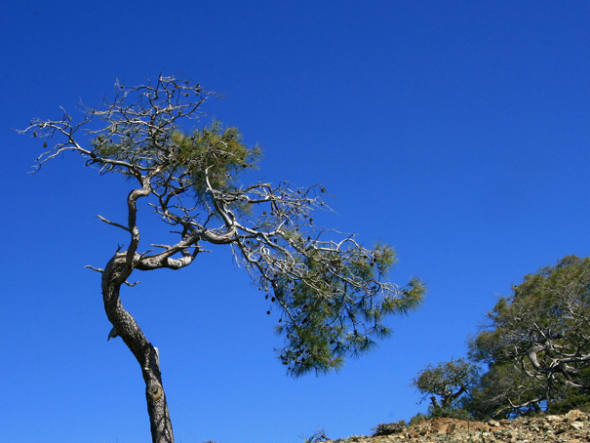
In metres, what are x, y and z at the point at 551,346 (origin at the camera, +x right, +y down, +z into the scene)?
(7.10, 3.47, 22.11)

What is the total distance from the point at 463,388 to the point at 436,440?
43.9 feet

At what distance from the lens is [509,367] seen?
23531 millimetres

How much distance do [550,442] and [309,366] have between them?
4426mm

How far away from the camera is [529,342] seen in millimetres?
22608

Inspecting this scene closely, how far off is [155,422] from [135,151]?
4.73 metres

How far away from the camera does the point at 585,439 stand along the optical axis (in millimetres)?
10970

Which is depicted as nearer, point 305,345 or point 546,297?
point 305,345

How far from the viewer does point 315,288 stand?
13666mm

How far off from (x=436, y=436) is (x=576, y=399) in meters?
6.53

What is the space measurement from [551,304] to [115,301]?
14.8 metres

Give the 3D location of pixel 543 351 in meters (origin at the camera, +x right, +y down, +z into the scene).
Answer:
(7.17, 3.75, 23.00)

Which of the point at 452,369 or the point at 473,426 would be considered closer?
the point at 473,426

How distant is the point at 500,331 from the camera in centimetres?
2402

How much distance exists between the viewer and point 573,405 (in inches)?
682

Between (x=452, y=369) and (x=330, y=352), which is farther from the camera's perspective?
(x=452, y=369)

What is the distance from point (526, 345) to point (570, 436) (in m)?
11.8

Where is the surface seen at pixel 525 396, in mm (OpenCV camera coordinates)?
(6392, 4862, 22096)

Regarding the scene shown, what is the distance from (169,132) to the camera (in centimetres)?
1413

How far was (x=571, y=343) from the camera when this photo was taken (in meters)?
22.8

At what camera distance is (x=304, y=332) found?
14.0m
